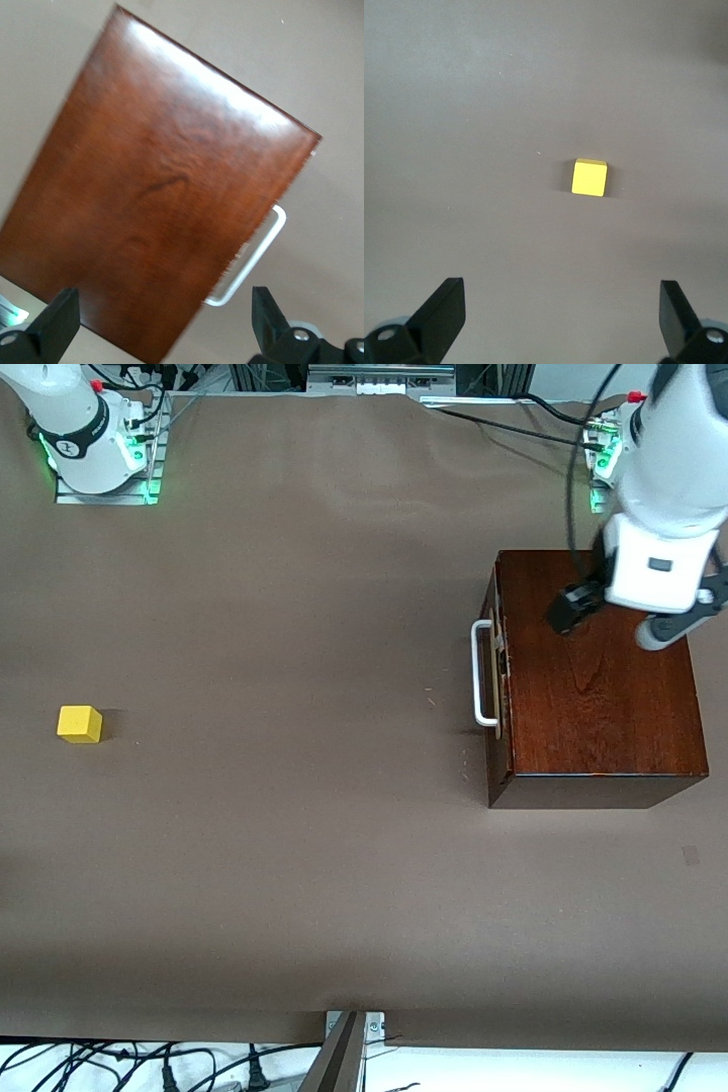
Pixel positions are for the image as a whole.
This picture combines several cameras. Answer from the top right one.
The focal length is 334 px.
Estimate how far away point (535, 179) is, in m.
0.570
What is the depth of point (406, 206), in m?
0.586
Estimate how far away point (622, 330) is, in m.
0.609
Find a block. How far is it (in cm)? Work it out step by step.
Position in the image: (589, 176)
Edges: (571, 174), (607, 179)
Span in pixels = √((607 − 571)² + (179 − 174)²) = 36 px
Physical span ≈ 5.6 cm
Depth = focal length × physical span / span in pixels = 334 × 5.6 / 36 = 52.0 cm
